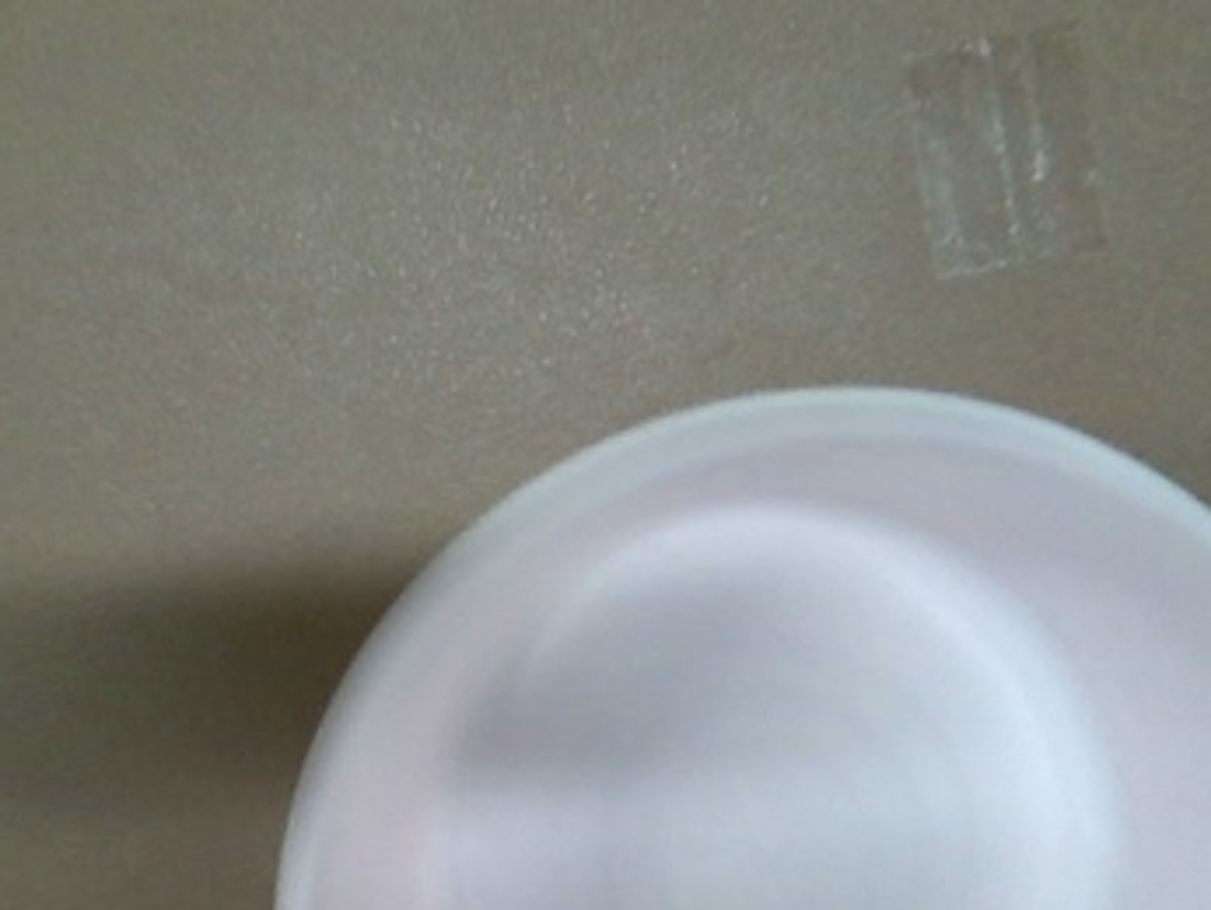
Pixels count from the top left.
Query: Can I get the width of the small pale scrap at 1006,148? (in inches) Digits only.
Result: 0.9
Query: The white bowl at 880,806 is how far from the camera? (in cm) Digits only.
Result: 17.6
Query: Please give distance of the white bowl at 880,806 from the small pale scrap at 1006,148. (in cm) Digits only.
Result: 8.8
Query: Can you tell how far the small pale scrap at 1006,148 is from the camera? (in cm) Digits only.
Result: 17.7
